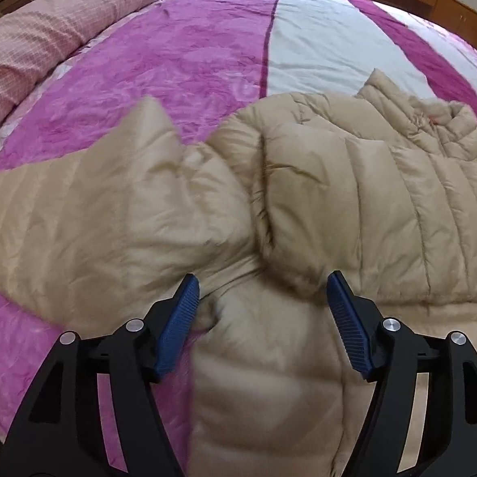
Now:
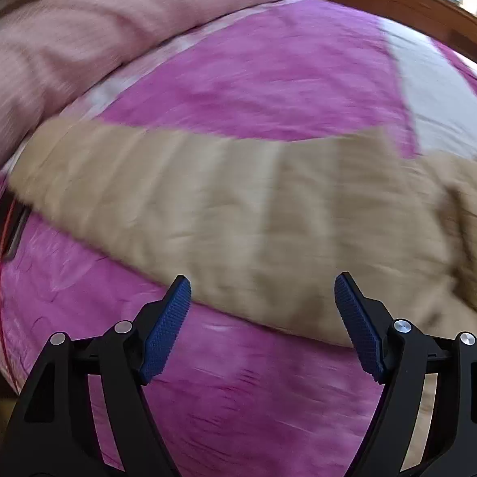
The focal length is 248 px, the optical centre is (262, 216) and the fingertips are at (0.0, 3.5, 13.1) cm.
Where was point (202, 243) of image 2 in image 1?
[21, 261]
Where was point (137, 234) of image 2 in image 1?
out of view
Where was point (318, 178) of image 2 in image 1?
[83, 178]
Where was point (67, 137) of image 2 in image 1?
out of view
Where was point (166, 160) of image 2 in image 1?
[12, 195]
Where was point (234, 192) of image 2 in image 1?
[39, 211]
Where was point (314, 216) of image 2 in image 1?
[71, 220]
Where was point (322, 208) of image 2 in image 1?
[78, 210]
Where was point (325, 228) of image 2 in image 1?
[75, 230]
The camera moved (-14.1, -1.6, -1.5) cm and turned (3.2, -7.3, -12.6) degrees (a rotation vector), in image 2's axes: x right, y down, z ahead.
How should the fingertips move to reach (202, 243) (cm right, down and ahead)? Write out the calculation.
Match in image 1: (21, 261)
Lens distortion: too large to triangulate
Estimated depth ≈ 16.2 cm
Right of the camera = (x − centre x) × depth / focal length = (202 − 262) × 16.2 / 248 = -3.9 cm
Down from the camera = (y − centre y) × depth / focal length = (243 − 216) × 16.2 / 248 = 1.8 cm
From the fingertips = (right, down, depth) − fingertips = (-3.9, 1.8, 16.2) − (0.0, 3.5, 13.1) = (-3.9, -1.7, 3.1) cm
If I closed now, would that point be between the fingertips? no
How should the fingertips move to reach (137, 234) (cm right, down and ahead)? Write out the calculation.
Match in image 1: out of view, so can't triangulate
Estimated depth ≈ 16.0 cm
Right of the camera ≈ -9.0 cm
Down from the camera ≈ 1.3 cm
From the fingertips = (right, down, depth) − fingertips = (-9.0, 1.3, 16.0) − (0.0, 3.5, 13.1) = (-9.0, -2.2, 2.9) cm
If I closed now, would that point be between the fingertips? no
